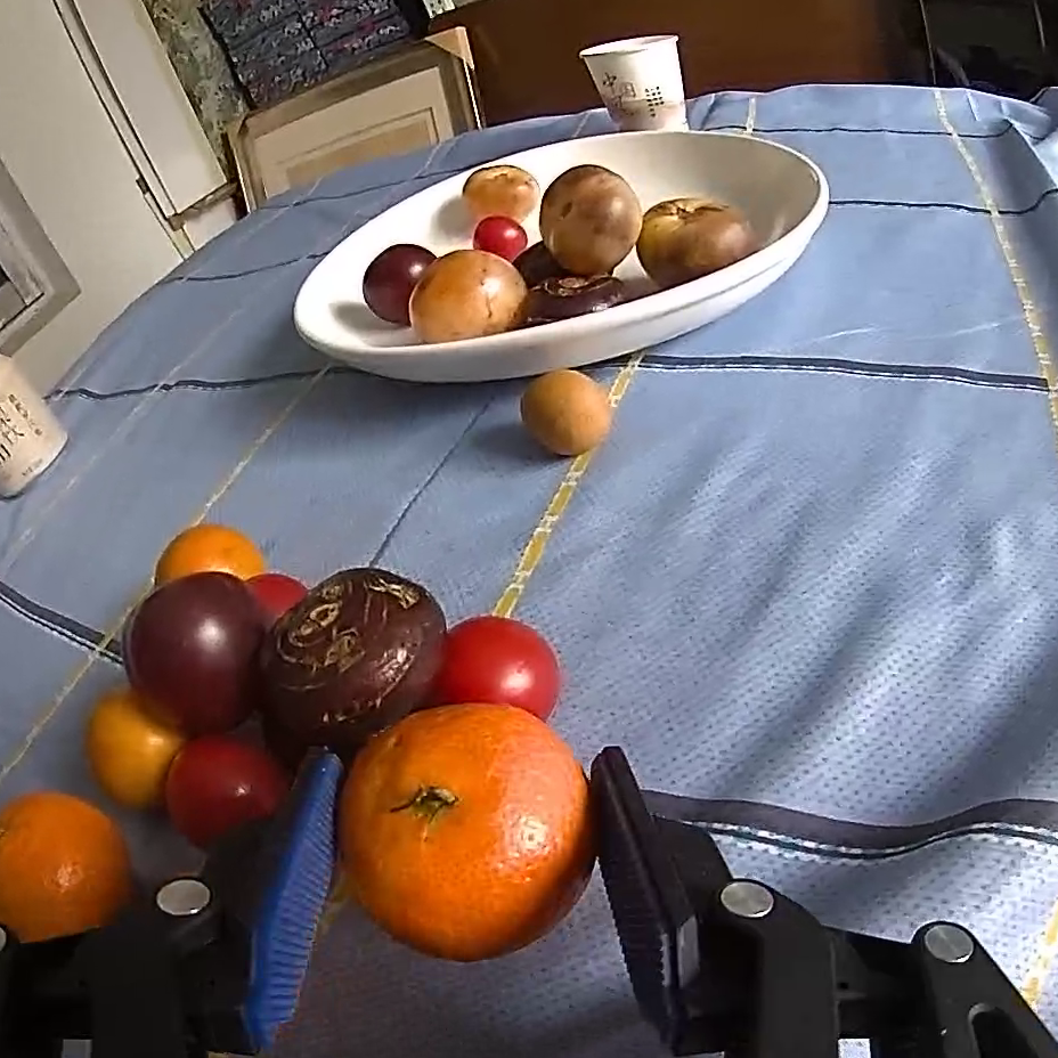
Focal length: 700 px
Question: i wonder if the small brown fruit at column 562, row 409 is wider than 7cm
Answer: Nope.

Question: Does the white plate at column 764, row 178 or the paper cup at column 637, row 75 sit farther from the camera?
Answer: The farther one is the paper cup.

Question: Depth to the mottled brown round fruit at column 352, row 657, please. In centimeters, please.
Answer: 13.7cm, roughly.

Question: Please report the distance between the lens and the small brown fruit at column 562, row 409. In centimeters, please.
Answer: The camera is 20.9cm from the small brown fruit at column 562, row 409.

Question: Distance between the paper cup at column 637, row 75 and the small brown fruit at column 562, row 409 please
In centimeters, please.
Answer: Close to 35.8cm.

